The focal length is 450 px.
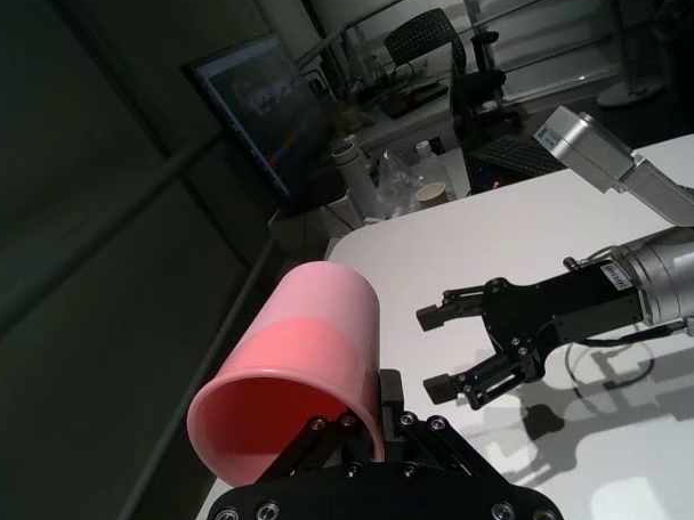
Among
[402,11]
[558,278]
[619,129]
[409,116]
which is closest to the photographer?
[558,278]

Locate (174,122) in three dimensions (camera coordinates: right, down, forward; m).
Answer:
(-0.547, -0.435, 1.409)

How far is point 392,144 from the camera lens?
1.50 m

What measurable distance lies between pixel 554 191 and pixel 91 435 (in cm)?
93.6

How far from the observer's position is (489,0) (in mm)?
2847

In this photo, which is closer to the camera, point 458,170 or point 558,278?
point 558,278

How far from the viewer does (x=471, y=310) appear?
358 mm

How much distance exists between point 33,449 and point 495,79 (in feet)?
9.17

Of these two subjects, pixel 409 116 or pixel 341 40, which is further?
pixel 341 40

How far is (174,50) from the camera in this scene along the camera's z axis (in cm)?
152.6

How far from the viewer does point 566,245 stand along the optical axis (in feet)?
1.75

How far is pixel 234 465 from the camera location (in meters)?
0.17

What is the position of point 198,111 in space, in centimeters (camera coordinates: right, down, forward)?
(-51.8, -51.8, 155.0)

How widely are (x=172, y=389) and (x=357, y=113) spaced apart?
3.902 feet

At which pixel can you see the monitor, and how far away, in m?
(252, 106), 1.063 m

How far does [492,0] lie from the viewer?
2838 millimetres

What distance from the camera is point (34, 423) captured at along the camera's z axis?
78.2cm

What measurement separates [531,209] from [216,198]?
1094mm
